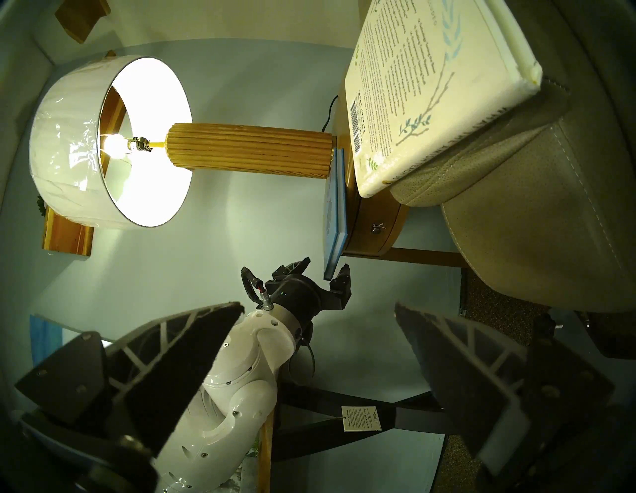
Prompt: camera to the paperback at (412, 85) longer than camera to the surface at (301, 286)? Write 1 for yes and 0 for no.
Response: 0

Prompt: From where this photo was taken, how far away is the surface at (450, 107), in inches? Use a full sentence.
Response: The camera sees the surface at (450, 107) at a depth of 3.9 in.

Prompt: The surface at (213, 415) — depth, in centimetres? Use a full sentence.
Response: From where the picture was taken, the surface at (213, 415) is about 24.6 cm away.

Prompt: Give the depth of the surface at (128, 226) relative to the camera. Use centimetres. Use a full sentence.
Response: Along the camera's viewing axis, the surface at (128, 226) is 56.9 cm out.

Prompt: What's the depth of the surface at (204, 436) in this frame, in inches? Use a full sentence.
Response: Along the camera's viewing axis, the surface at (204, 436) is 8.7 in out.

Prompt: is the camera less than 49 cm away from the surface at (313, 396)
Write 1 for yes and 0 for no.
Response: 0

